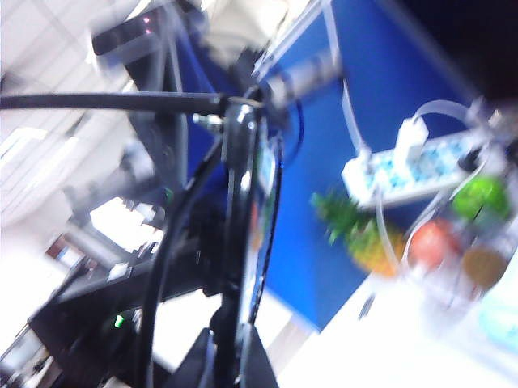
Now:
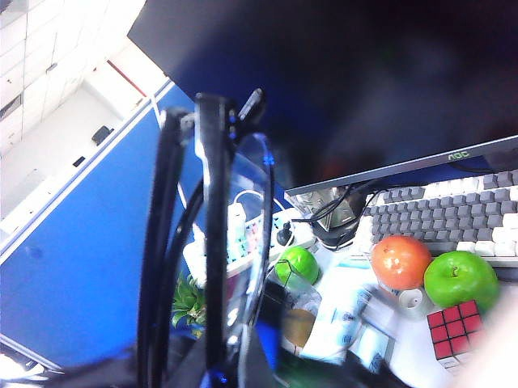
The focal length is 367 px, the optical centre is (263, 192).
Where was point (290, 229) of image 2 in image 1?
[482, 152]
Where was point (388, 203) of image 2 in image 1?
out of view
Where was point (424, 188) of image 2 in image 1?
out of view
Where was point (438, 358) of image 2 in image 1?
out of view
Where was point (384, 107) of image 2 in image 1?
out of view
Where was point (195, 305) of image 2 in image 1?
[357, 226]
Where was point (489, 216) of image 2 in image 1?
out of view
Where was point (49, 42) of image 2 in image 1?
out of view
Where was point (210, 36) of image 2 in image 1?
out of view
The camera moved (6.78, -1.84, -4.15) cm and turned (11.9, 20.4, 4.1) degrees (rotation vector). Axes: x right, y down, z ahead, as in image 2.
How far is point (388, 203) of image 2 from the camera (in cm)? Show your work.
Match in image 1: out of view, so can't triangulate
Estimated depth ≈ 64.9 cm
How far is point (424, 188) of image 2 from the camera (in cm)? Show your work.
Match in image 1: out of view, so can't triangulate
Estimated depth ≈ 60.4 cm
